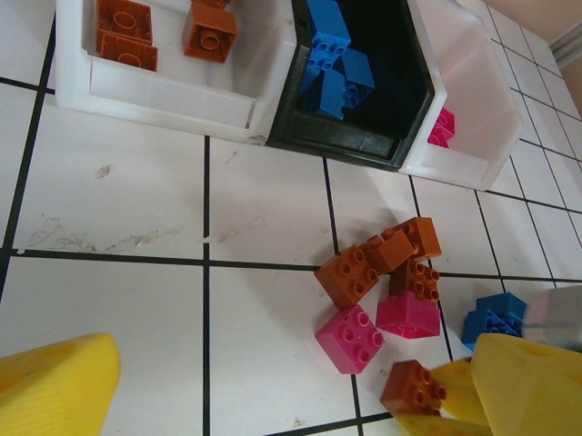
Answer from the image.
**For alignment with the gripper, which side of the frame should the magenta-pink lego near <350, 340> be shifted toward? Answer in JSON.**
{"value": "left"}

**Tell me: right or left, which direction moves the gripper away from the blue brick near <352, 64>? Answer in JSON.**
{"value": "left"}

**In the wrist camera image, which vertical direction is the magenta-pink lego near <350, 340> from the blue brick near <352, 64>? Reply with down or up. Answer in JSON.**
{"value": "down"}

